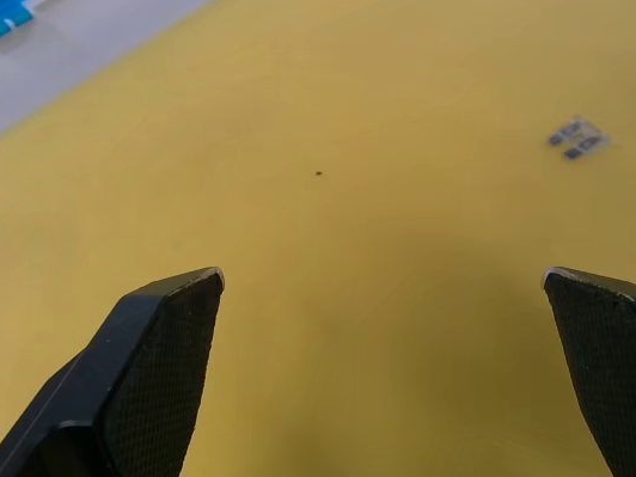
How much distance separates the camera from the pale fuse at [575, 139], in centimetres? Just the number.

17.7

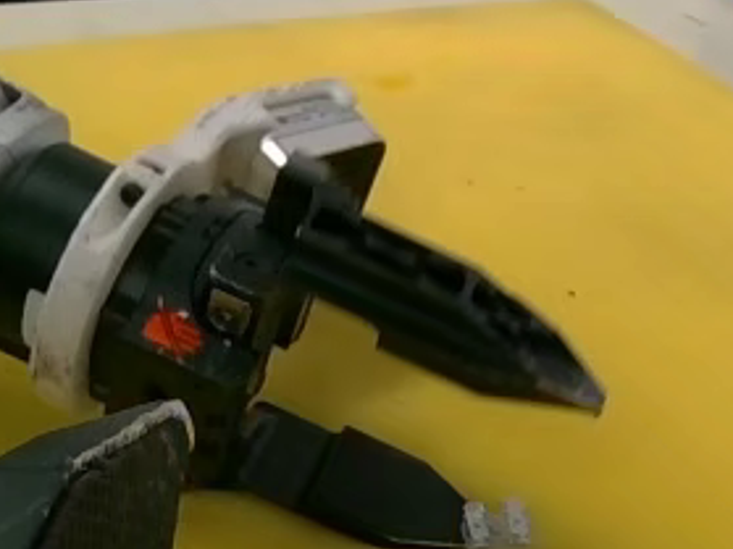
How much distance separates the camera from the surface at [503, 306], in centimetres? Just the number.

23.5

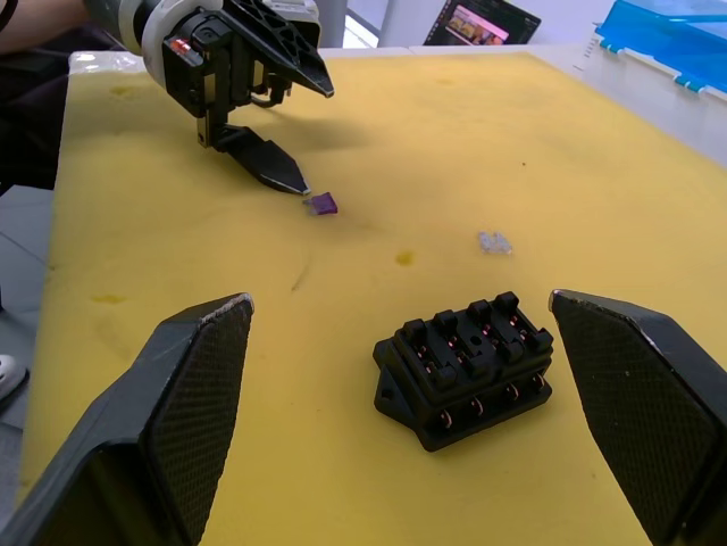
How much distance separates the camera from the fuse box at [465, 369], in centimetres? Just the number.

17.8

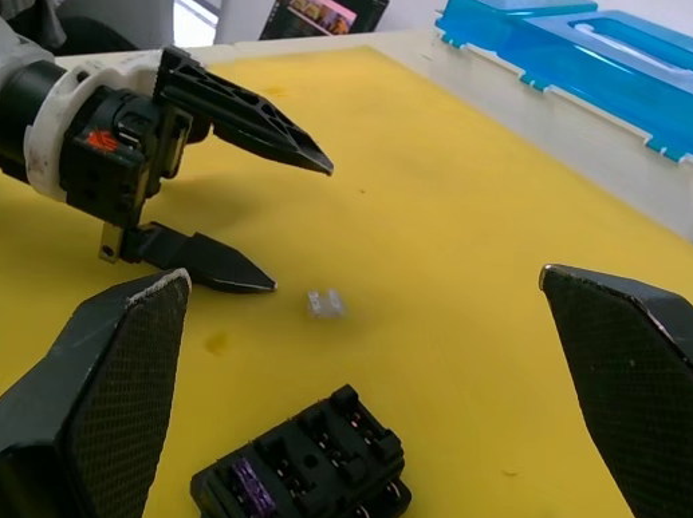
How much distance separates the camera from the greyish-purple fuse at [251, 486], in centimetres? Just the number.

17.1

